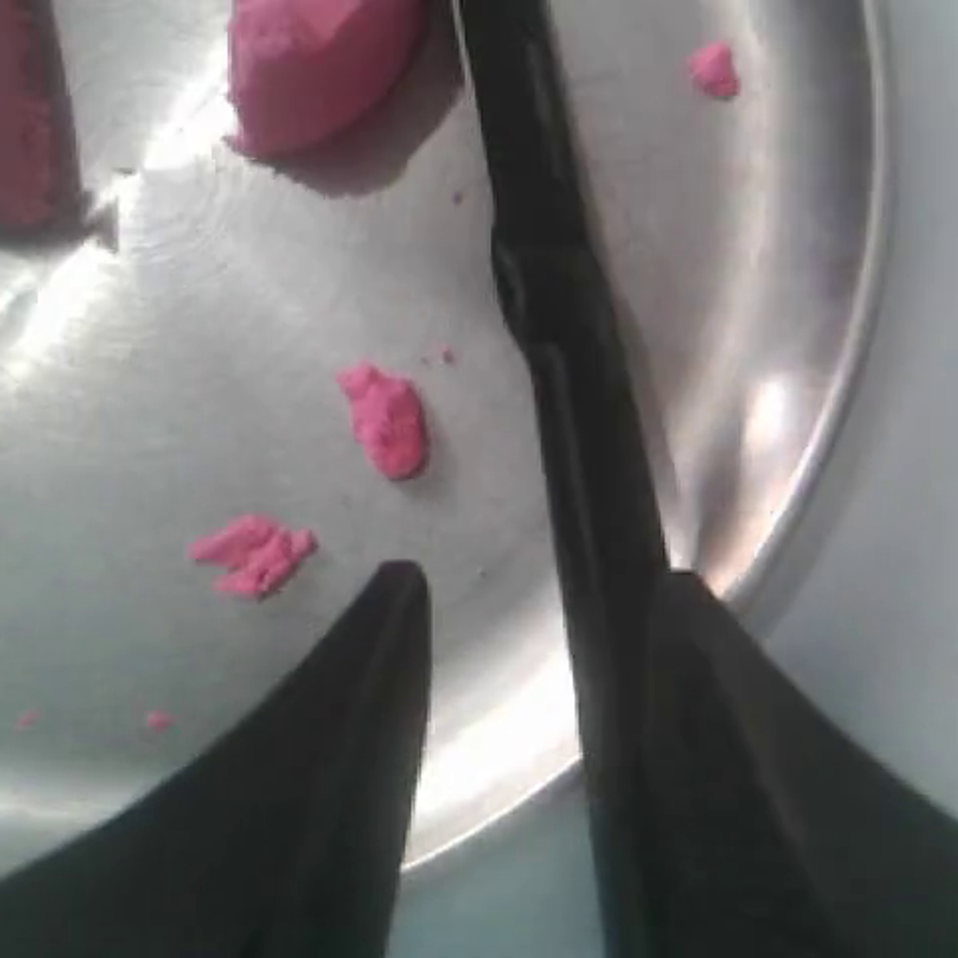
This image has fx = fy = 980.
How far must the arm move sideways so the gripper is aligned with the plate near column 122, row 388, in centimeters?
Roughly 8 centimeters left.
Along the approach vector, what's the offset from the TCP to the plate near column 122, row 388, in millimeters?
73 millimeters forward.
